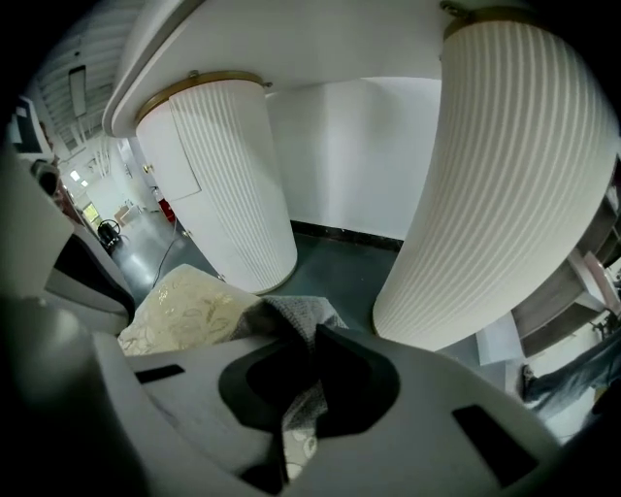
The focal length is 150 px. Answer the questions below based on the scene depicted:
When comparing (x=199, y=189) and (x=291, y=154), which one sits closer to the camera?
(x=199, y=189)

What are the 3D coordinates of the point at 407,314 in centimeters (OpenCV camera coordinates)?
(22.1, 15.5, 29.5)

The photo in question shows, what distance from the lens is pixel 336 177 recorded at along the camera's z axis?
605 mm

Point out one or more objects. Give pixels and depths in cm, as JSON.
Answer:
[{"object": "grey cloth", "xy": [289, 313], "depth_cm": 9.6}, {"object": "cushioned seat", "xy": [185, 311], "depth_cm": 12.3}]

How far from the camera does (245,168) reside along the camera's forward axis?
322 mm

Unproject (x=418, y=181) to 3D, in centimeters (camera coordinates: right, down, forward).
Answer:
(41.7, -27.3, 47.7)

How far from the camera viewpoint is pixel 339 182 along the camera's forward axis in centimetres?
61.5

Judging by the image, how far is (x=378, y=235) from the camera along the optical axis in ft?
2.346

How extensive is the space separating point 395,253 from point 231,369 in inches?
32.54

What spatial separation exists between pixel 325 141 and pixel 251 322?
0.655m

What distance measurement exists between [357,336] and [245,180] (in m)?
0.401

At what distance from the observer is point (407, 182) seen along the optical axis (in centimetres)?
50.0

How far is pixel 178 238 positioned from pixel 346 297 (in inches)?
59.86

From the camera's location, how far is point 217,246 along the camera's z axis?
1.336 ft

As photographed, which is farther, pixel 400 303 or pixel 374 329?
pixel 374 329

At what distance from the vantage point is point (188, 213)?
32.3 centimetres

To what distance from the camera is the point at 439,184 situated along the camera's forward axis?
0.554ft

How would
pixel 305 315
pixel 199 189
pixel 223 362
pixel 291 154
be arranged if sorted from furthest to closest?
pixel 291 154 > pixel 199 189 > pixel 305 315 > pixel 223 362
